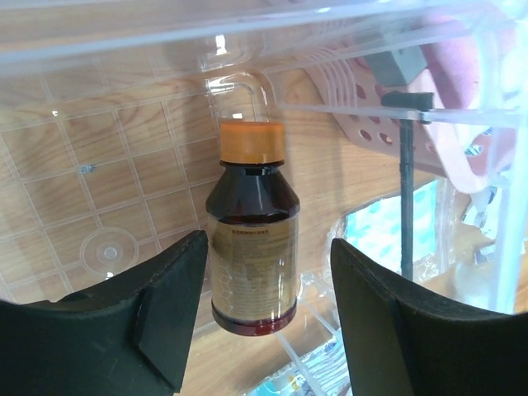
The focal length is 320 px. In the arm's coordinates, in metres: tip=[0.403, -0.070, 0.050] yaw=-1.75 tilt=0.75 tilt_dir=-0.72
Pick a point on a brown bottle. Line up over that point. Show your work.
Brown bottle: pixel (252, 205)
Spot straight below the gripper: (267, 241)
Offset right in the image ~ -0.013 m
Offset up in the image ~ 0.021 m
Image right, in the arm's axes = (cos(yaw), sin(yaw)) = (cos(-1.75), sin(-1.75)) = (-0.178, -0.984)
Image up, in the arm's axes = (-sin(yaw), cos(yaw)) = (0.984, -0.178)
Move = offset right * image right + offset up * image up = -0.013 * (-0.178, -0.984) + 0.021 * (0.984, -0.178) = (0.023, 0.009) m
Goal = tip + move = (0.403, -0.070) + (0.023, 0.009) = (0.426, -0.061) m
Length of the move = sqrt(0.023**2 + 0.009**2) = 0.025 m
Lined up already (within 0.02 m)? 0.025 >= 0.02, so no
